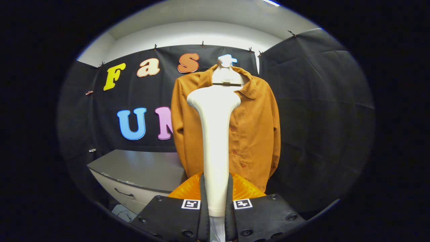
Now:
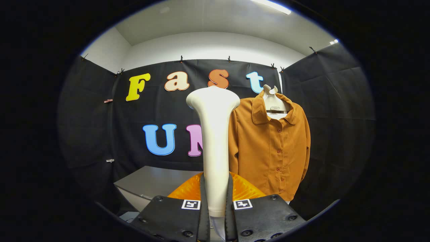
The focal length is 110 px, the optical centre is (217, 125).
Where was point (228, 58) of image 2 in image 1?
[202, 43]
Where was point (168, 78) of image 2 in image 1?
[140, 65]
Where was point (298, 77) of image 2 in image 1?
[275, 59]
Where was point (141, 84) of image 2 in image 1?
[117, 74]
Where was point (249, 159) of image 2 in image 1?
[194, 136]
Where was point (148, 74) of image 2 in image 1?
[124, 64]
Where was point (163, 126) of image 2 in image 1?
[134, 110]
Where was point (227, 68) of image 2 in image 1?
[199, 51]
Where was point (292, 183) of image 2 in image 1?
[259, 171]
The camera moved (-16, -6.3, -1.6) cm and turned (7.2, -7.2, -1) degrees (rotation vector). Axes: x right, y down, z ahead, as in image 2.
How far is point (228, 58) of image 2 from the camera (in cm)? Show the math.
Same point in image 1: (202, 43)
Lens distortion: too large to triangulate
Estimated depth ≈ 102.3 cm
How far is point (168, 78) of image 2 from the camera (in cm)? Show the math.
Same point in image 1: (140, 65)
Lens distortion: too large to triangulate
Estimated depth ≈ 90.6 cm
